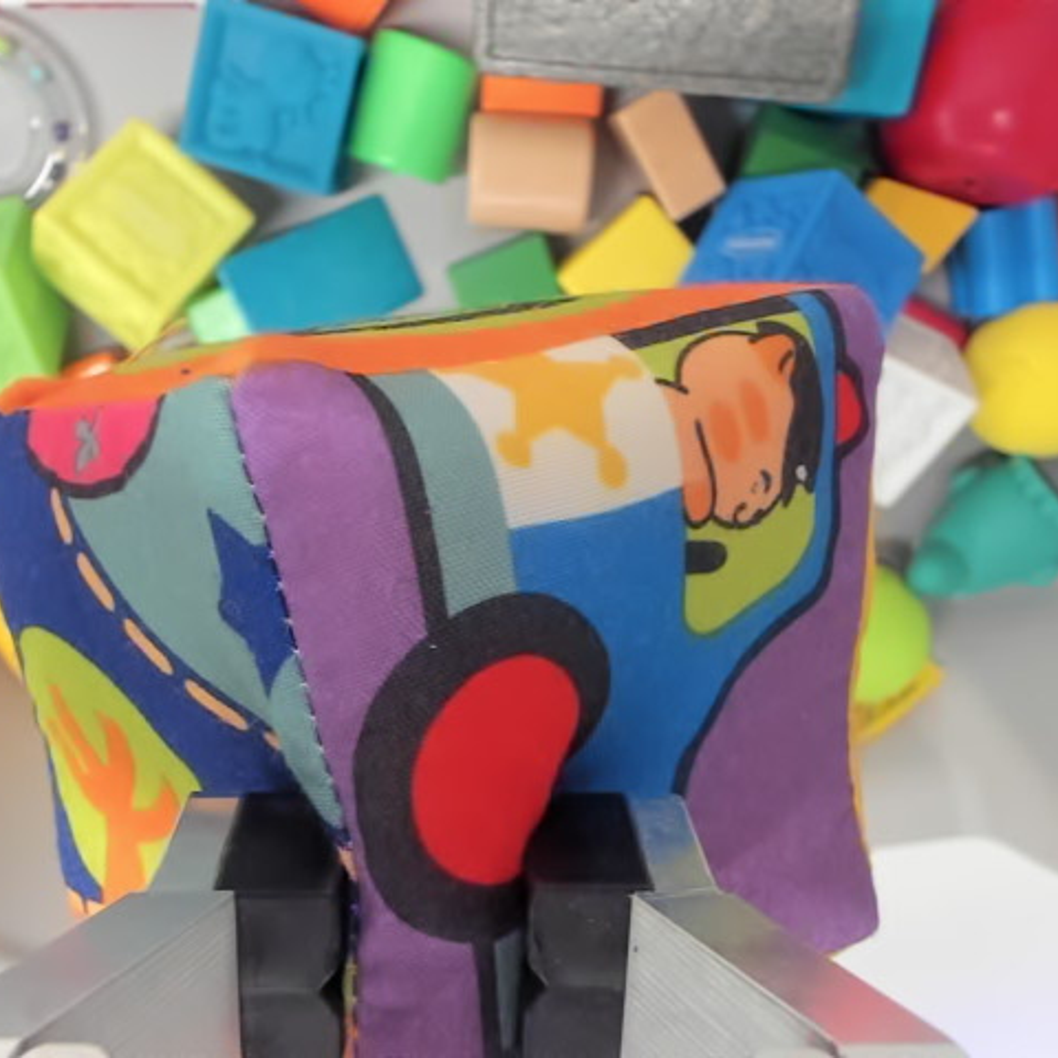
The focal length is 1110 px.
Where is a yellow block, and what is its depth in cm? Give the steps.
Location: (137, 230)
Edge pixels: (73, 302), (193, 161)
Span in the image = √((193 − 73)² + (302 − 161)²) = 185 px
True span ≈ 7.1 cm
Depth = focal length × true span ÷ span in the image = 1110 × 7.1 ÷ 185 = 42.6 cm
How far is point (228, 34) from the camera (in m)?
0.395
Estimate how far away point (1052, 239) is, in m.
0.435
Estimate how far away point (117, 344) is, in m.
0.462
